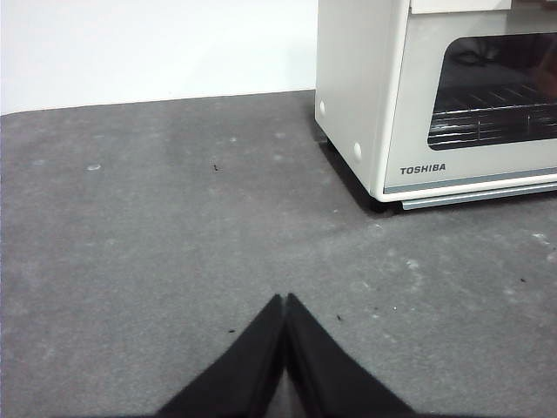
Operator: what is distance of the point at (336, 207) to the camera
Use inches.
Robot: Approx. 15.3in.
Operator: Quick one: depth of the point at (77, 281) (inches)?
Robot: Approx. 12.1in.
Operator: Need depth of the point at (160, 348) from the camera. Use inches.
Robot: Approx. 10.0in.
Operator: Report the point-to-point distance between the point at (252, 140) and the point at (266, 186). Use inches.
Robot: Approx. 5.1in.
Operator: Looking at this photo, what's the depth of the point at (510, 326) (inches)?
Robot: Approx. 10.4in.
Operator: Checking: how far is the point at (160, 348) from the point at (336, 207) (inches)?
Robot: Approx. 8.2in.
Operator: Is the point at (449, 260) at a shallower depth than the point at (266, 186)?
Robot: Yes.
